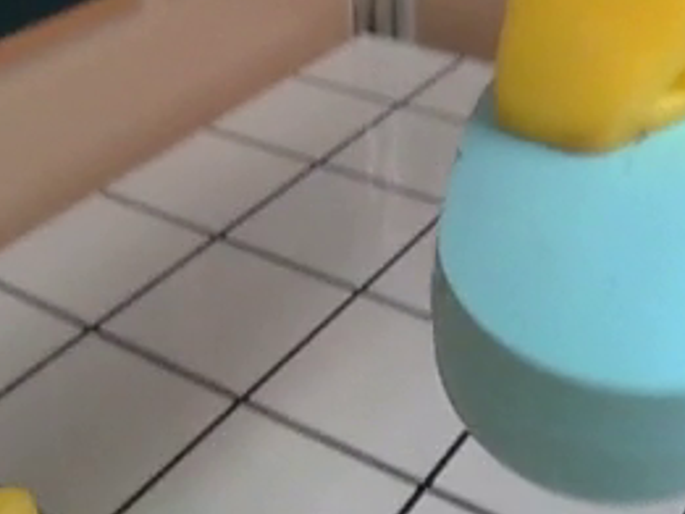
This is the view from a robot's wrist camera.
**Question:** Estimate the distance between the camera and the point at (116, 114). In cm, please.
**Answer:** 67.7

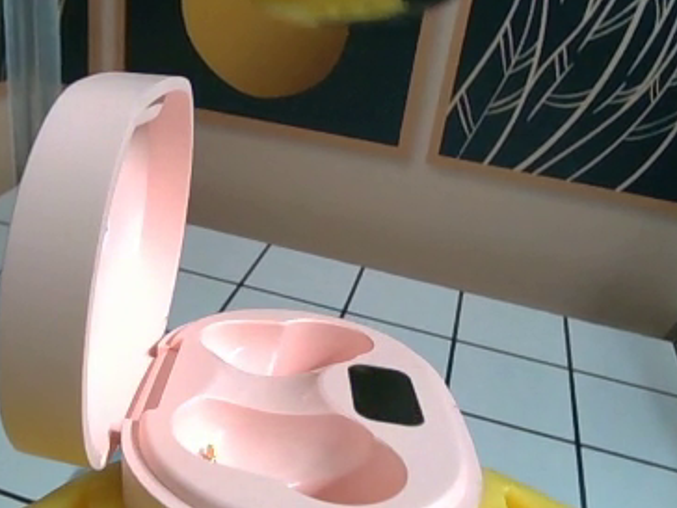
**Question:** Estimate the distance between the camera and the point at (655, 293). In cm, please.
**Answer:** 77.4

